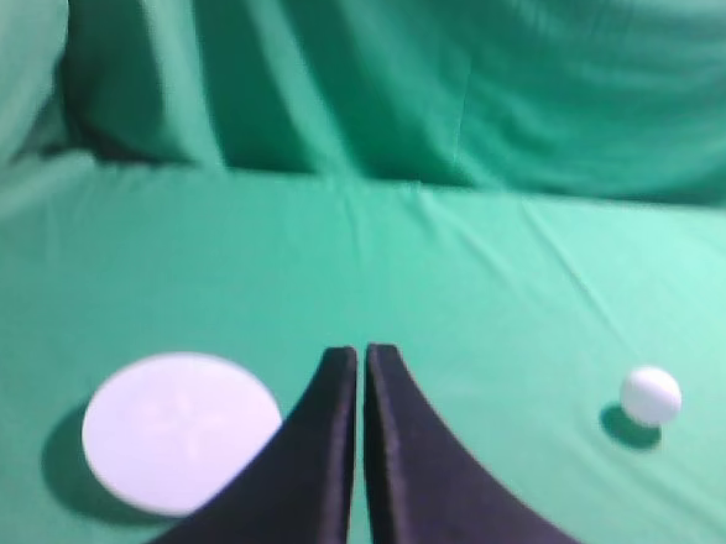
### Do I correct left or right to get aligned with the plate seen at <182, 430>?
Left

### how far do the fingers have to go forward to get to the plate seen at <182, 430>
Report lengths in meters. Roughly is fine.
0.20 meters

